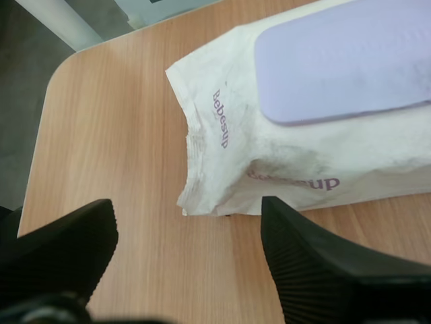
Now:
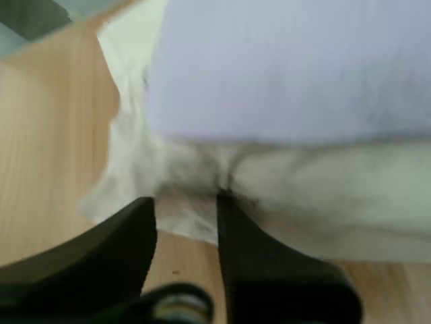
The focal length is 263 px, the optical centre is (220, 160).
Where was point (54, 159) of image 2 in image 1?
[138, 136]
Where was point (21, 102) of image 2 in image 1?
[110, 92]
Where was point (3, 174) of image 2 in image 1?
[95, 145]
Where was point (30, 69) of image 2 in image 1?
[119, 69]
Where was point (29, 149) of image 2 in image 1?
[117, 128]
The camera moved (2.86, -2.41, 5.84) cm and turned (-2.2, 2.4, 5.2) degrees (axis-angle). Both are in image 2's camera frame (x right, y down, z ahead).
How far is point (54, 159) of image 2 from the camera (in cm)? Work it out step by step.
Match in image 1: (138, 136)
Lens distortion: small
Without the rotation = (138, 136) rotated by (2.2, -2.4, -5.2) degrees = (123, 134)
Parallax in x = 123 - 54 = 69 px
Pixels from centre = 123 - 220 = -97 px
Depth = (focal length × move right - pixels from centre × move ahead) / parallax = (263 × 2.86 - (-97) × 5.84) / 69 = (752.18 - (-566.48)) / 69 = 1318.66 / 69 = 19.1 cm
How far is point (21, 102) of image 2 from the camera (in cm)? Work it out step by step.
Match in image 1: (110, 92)
Lens distortion: small
Without the rotation = (110, 92) rotated by (2.2, -2.4, -5.2) degrees = (89, 91)
Parallax in x = 89 - 21 = 68 px
Pixels from centre = 89 - 220 = -131 px
Depth = (focal length × move right - pixels from centre × move ahead) / parallax = (263 × 2.86 - (-131) × 5.84) / 68 = (752.18 - (-765.04)) / 68 = 1517.22 / 68 = 22.3 cm
